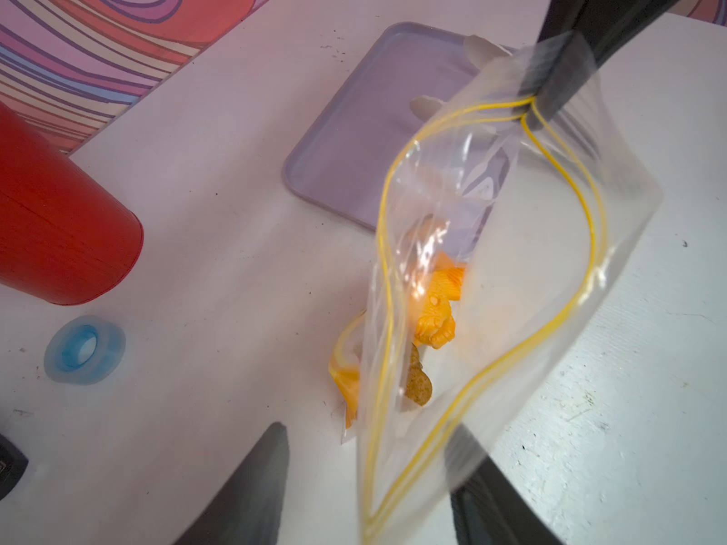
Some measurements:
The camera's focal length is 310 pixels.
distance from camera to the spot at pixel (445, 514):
20.9 centimetres.
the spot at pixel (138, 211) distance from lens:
32.7 centimetres.
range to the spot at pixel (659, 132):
34.2 centimetres.
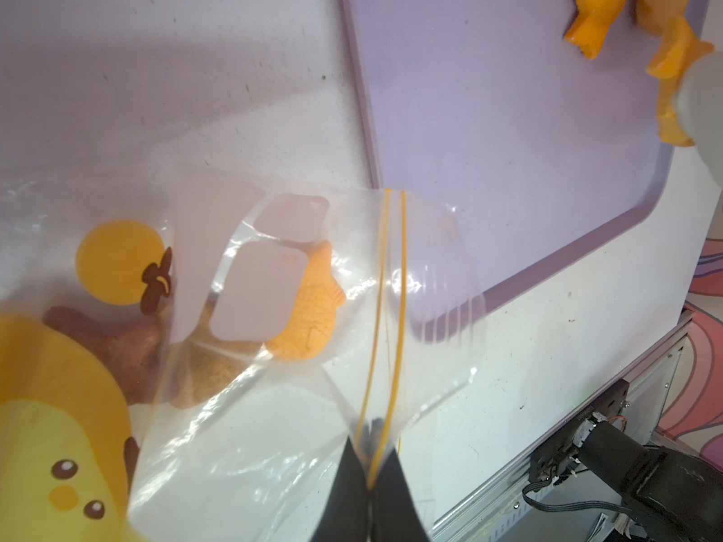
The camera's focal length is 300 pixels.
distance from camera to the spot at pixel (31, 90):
9.6 centimetres.
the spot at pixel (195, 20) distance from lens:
10.8 centimetres.
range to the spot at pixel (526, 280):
24.5 centimetres.
